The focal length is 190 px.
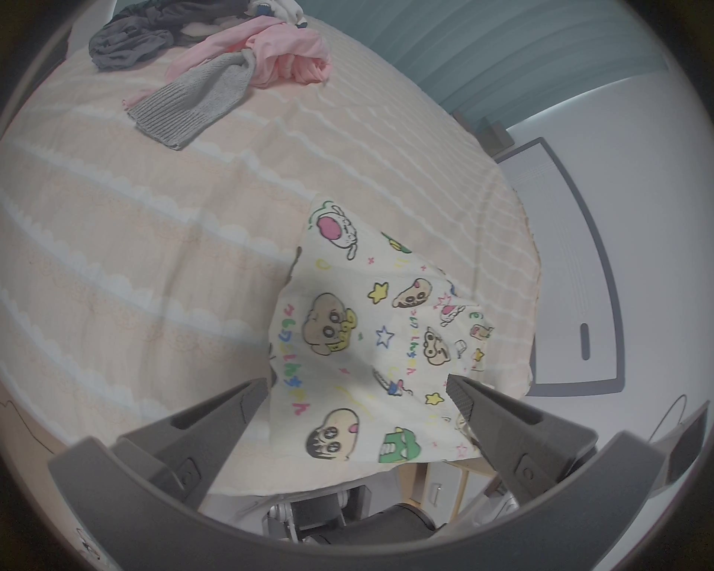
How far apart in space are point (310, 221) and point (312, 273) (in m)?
0.056

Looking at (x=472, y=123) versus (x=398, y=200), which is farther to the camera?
(x=472, y=123)

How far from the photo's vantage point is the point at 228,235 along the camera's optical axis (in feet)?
0.469

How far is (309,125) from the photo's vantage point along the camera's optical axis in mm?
219

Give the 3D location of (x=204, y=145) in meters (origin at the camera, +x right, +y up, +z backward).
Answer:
(-0.156, 0.144, -0.137)

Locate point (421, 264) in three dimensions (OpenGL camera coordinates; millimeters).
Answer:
(80, 26, -225)

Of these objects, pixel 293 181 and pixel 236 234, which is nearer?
pixel 236 234

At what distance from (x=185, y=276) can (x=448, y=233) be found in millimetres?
418

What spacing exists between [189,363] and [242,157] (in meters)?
0.198

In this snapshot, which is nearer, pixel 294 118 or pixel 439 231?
pixel 294 118

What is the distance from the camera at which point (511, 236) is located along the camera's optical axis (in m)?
0.550

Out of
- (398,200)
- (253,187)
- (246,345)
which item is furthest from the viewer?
(398,200)

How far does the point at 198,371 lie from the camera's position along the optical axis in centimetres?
10.9

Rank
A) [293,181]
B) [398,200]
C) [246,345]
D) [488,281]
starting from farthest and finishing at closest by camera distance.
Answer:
[488,281]
[398,200]
[293,181]
[246,345]

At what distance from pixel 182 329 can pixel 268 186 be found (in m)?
0.152

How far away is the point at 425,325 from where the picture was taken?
9.23 inches

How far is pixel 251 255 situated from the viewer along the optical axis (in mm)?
152

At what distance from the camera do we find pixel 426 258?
29.7cm

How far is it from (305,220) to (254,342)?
126mm

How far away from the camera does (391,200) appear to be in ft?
0.910

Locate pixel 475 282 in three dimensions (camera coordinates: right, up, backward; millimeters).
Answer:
(267, 6, -390)

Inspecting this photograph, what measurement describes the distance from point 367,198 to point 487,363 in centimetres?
42.7

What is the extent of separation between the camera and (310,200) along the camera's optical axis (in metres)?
0.197
